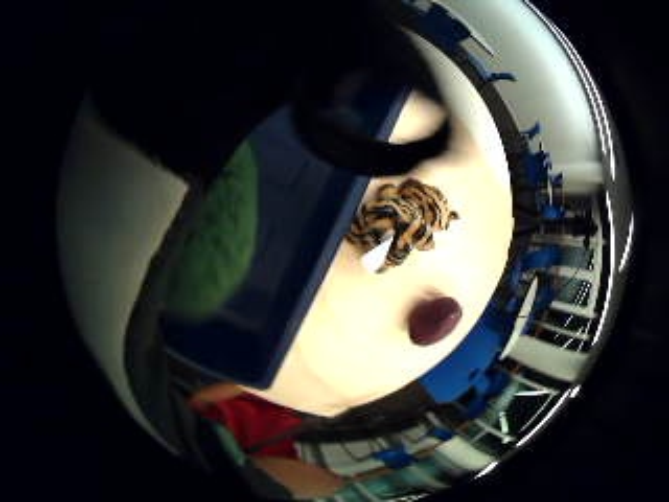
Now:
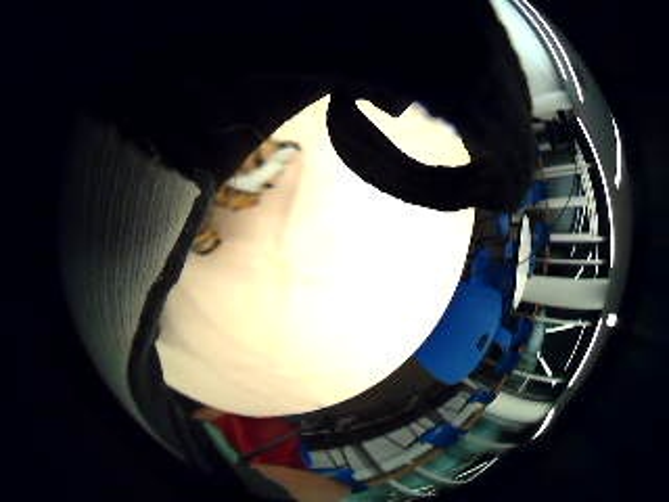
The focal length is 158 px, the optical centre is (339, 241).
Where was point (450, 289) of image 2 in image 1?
[469, 324]
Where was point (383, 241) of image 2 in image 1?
[452, 283]
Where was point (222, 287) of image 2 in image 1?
[358, 296]
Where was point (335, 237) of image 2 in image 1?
[433, 275]
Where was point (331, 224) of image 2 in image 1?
[434, 266]
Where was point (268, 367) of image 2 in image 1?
[353, 361]
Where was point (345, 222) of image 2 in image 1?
[441, 267]
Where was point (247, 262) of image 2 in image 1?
[384, 281]
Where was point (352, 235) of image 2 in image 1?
[441, 276]
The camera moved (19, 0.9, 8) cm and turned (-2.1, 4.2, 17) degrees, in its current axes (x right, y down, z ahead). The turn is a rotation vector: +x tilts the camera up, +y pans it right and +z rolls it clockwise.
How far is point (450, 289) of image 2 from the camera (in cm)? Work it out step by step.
Match in image 1: (469, 324)
Lens distortion: too large to triangulate
Estimated depth ≈ 37.4 cm
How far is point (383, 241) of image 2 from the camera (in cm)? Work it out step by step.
Match in image 1: (452, 283)
Lens distortion: too large to triangulate
Estimated depth ≈ 26.4 cm
